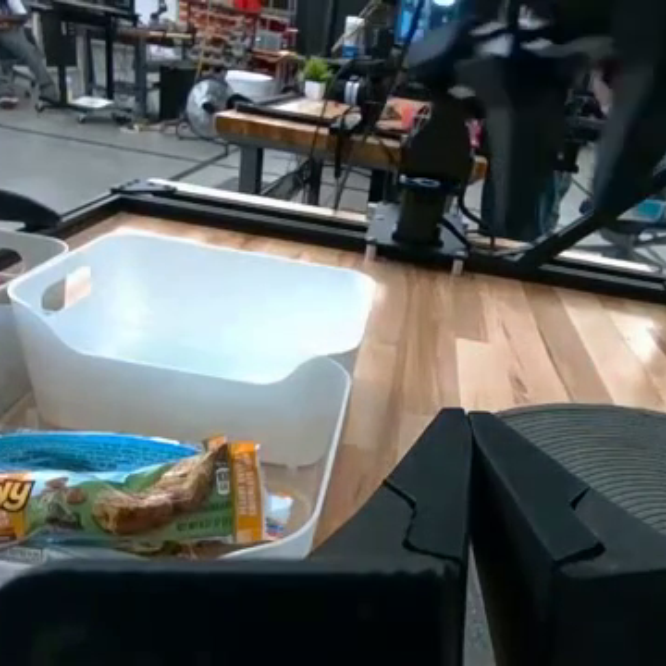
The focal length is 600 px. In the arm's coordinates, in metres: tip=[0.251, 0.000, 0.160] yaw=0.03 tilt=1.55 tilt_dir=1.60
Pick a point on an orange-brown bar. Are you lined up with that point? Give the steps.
Orange-brown bar: pixel (84, 500)
Going straight down, the gripper lands: below the picture
Gap right in the picture ≈ -0.127 m
Gap up in the picture ≈ 0.097 m
Picture right, in the arm's axes = (cos(yaw), sin(yaw)) = (cos(0.03), sin(0.03)) = (1.000, 0.030)
Picture up, in the arm's axes = (-sin(yaw), cos(yaw)) = (-0.030, 1.000)
Move = gap right × picture right + gap up × picture up = -0.127 × (1.000, 0.030) + 0.097 × (-0.030, 1.000) = (-0.130, 0.093) m
Goal = tip + move = (0.251, 0.000) + (-0.130, 0.093) = (0.121, 0.093) m
Length of the move = √((-0.130)² + 0.093²) = 0.160 m
Lined up (within 0.02 m)? 0.160 ≥ 0.02, so no
